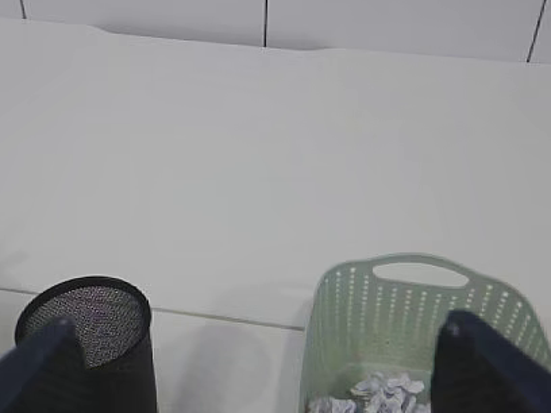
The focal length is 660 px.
Measure the basket @ (x=420, y=286) to the point at (x=250, y=312), straight line. Give it in millimeters.
Around 154 mm.
The point at (x=516, y=10) or the basket @ (x=420, y=286), which one's closer?
The basket @ (x=420, y=286).
Which is farther out, the point at (x=534, y=31) or the point at (x=250, y=312)?
The point at (x=534, y=31).
Is the point at (x=133, y=320) nearer than 870 mm to the camera or not?
Yes.
